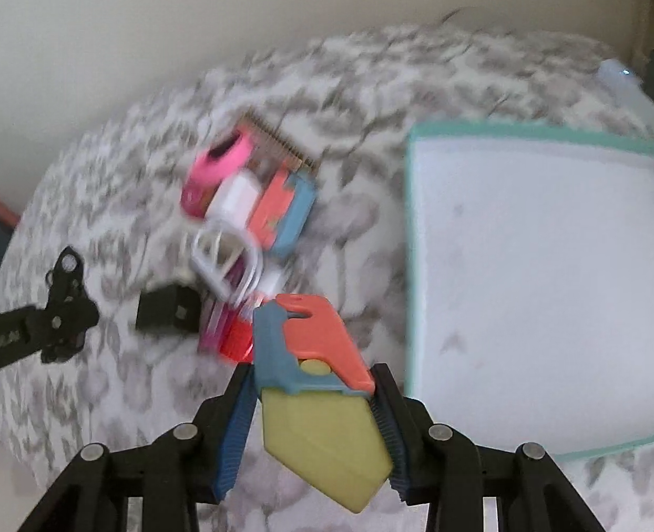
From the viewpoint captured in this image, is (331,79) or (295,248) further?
(331,79)

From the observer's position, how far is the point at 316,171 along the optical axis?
275mm

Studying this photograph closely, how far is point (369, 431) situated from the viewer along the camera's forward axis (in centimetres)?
8.4

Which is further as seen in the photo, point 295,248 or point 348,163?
point 348,163

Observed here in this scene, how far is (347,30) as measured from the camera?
0.408 metres

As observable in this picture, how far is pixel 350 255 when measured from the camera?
232 mm

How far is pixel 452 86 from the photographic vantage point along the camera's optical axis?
0.932 feet

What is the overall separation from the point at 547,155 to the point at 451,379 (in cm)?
20.2

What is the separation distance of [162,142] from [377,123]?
0.310m

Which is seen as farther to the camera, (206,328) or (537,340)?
(206,328)

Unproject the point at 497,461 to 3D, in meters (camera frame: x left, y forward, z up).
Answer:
(-0.047, 0.067, -0.052)

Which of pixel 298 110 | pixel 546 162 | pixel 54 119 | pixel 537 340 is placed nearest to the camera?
pixel 537 340

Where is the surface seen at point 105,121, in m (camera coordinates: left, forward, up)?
(0.504, 0.568, 0.347)

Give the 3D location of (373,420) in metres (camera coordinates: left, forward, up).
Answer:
(-0.014, 0.089, -0.046)

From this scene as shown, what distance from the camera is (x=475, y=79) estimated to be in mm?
282

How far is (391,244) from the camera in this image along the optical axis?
0.227 m

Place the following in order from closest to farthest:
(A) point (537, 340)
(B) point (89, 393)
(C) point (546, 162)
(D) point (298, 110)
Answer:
(A) point (537, 340), (C) point (546, 162), (B) point (89, 393), (D) point (298, 110)

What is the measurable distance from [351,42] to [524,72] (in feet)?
0.774

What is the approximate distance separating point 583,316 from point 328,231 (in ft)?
0.647

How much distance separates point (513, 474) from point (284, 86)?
1.391 ft

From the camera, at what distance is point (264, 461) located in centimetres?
18.2

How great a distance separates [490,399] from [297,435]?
0.136 metres

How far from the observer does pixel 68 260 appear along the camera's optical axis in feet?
0.485
